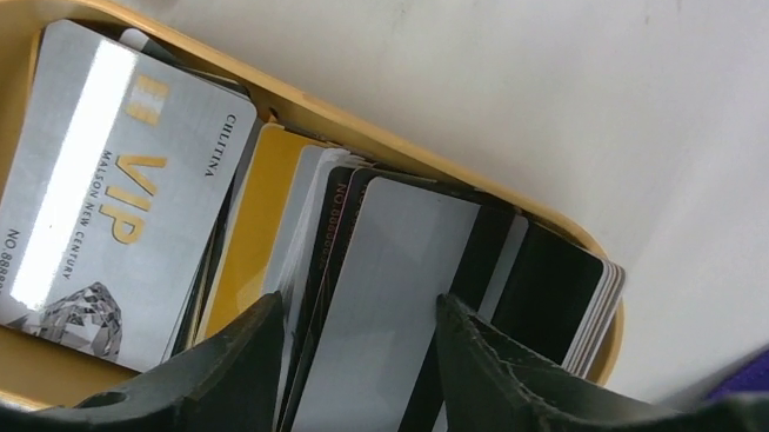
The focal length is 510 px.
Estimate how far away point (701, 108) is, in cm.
16.8
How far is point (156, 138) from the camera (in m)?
0.13
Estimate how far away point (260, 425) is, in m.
0.11
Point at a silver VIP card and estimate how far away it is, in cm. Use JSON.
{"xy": [136, 131], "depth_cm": 12.7}
